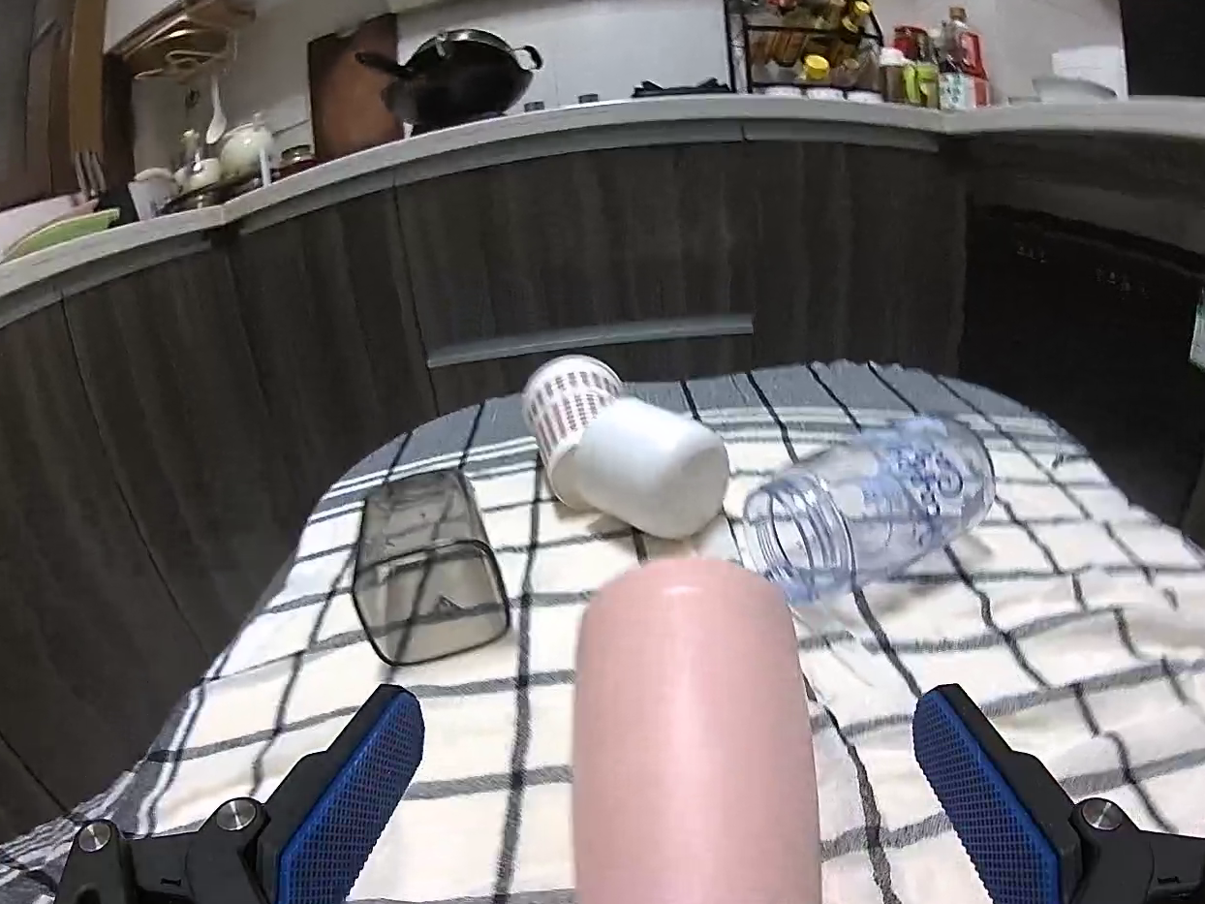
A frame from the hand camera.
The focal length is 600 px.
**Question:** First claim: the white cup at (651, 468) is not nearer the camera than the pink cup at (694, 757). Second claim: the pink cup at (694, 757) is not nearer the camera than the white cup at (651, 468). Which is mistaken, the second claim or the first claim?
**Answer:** the second claim

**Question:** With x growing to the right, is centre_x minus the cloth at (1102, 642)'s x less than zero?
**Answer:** yes

